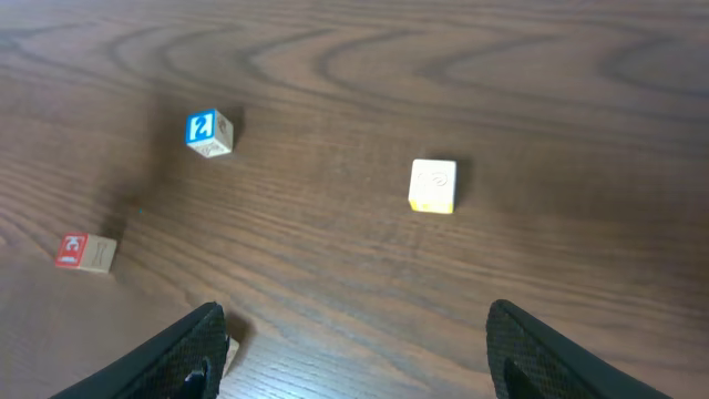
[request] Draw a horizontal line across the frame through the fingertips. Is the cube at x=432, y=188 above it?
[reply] Yes.
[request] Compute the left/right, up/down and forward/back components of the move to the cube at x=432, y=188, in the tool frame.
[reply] Right 2.2 in, then down 1.0 in, then forward 6.1 in.
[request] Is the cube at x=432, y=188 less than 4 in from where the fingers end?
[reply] No.
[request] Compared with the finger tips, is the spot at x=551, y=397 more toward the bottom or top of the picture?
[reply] Bottom.
